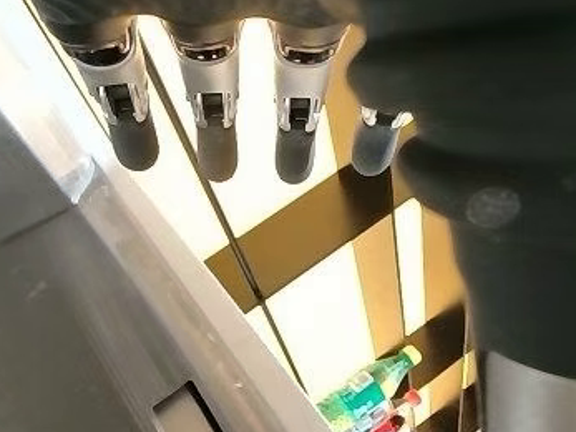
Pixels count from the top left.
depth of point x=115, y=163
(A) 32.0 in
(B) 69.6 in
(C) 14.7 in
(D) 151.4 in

C

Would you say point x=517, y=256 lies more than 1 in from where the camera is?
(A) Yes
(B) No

A

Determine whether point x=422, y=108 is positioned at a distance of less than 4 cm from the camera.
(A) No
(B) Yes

A

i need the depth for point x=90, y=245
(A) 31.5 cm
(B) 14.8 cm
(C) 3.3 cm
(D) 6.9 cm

A

